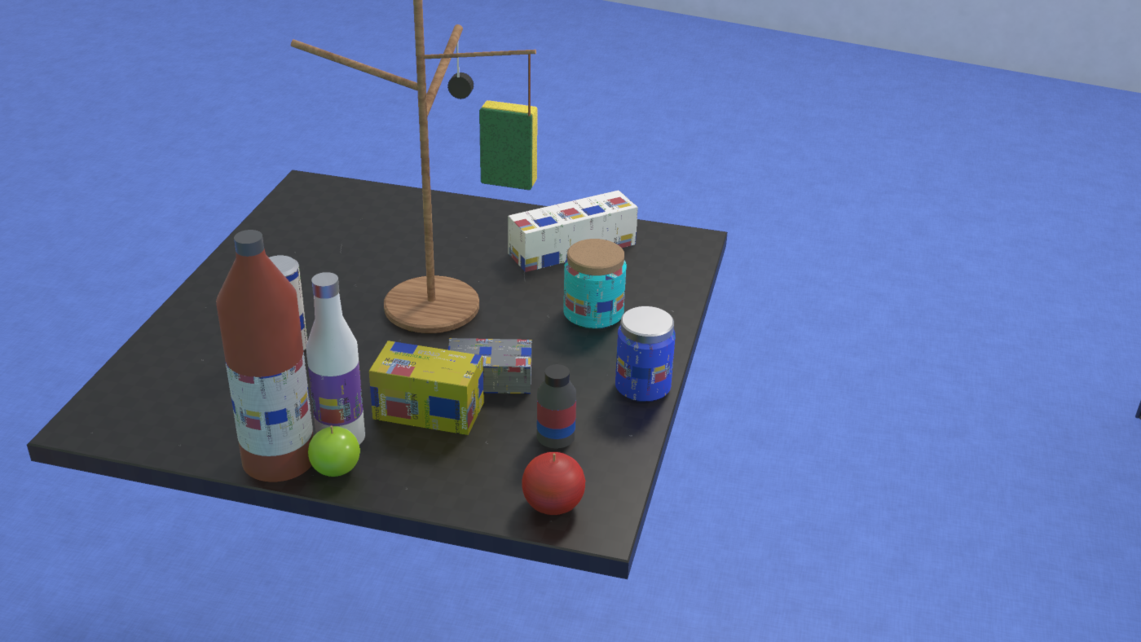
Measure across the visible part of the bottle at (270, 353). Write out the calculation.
Actual size ≈ 8.5 cm
Edge pixels: (226, 361), (302, 349)
Apparent size = √((302 − 226)² + (361 − 349)²) = 77 px
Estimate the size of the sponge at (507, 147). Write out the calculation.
Actual size ≈ 11.3 cm
Edge pixels: (507, 186), (508, 103)
Apparent size = √((508 − 507)² + (186 − 103)²) = 83 px
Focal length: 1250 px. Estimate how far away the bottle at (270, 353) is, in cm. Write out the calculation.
Depth = focal length × actual size ÷ apparent size = 1250 × 8.5 ÷ 77 = 138.0 cm
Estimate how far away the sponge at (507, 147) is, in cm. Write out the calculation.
Depth = focal length × actual size ÷ apparent size = 1250 × 11.3 ÷ 83 = 170.2 cm
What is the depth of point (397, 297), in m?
1.805
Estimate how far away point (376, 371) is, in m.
1.550
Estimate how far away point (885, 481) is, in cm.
274.6
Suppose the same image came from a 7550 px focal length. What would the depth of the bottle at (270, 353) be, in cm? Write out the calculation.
Depth = focal length × actual size ÷ apparent size = 7550 × 8.5 ÷ 77 = 833.4 cm
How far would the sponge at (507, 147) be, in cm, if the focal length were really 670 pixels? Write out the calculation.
Depth = focal length × actual size ÷ apparent size = 670 × 11.3 ÷ 83 = 91.2 cm
